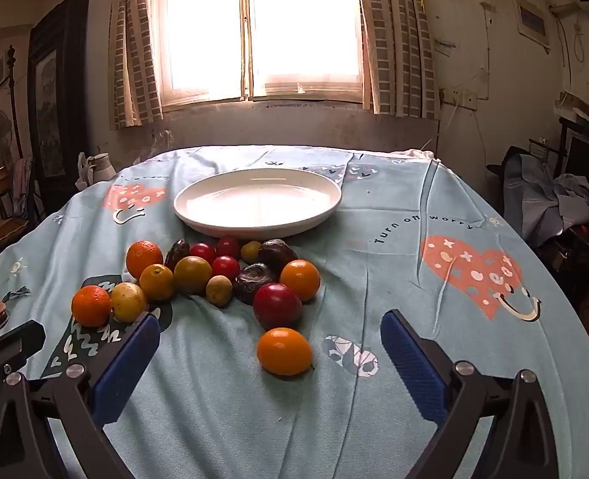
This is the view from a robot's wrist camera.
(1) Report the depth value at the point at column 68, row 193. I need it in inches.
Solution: 48.4 inches
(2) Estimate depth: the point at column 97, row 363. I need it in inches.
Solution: 2.4 inches
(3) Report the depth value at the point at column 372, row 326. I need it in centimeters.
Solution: 21.4 centimeters
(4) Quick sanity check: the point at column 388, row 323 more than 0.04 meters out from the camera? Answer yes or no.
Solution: yes
